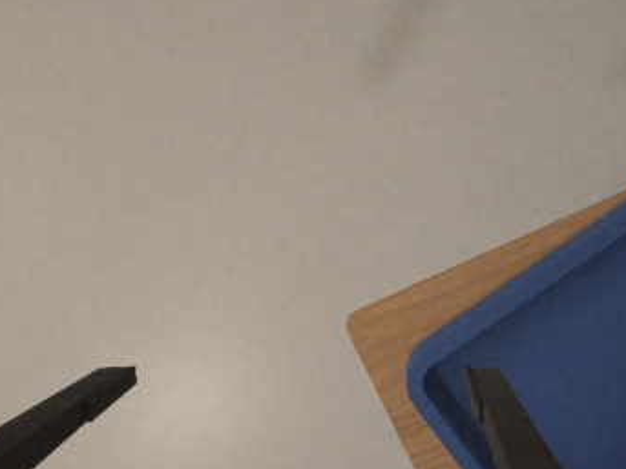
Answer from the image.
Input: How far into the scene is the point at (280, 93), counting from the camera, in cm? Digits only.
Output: 28.0
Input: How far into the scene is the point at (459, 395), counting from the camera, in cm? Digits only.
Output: 28.8
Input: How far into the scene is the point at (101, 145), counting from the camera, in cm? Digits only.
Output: 29.4
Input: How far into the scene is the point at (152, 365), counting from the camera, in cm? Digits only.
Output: 30.7
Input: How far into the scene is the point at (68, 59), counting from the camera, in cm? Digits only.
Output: 29.0
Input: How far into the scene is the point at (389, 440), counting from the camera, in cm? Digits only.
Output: 29.9
